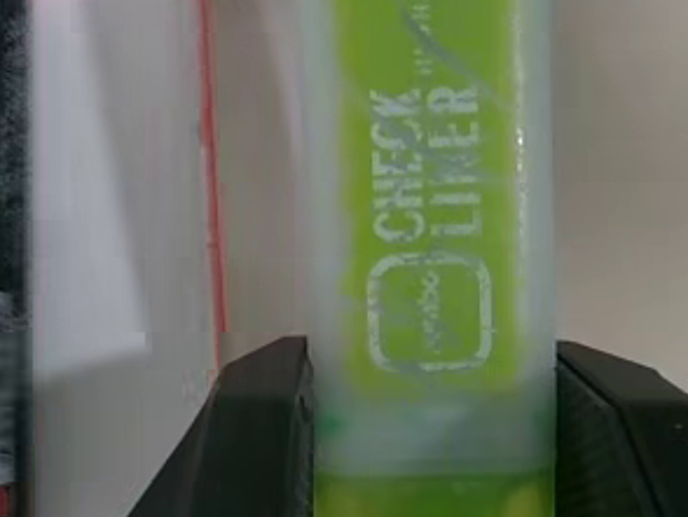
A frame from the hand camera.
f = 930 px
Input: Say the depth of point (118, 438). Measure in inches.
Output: 5.1 in
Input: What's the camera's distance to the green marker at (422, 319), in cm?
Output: 8.6 cm
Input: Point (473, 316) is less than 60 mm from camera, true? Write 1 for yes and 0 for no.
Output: 0
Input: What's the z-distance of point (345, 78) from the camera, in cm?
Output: 8.7 cm
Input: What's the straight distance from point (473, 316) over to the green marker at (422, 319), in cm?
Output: 0.5 cm
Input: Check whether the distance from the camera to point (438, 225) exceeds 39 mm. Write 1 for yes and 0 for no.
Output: 1
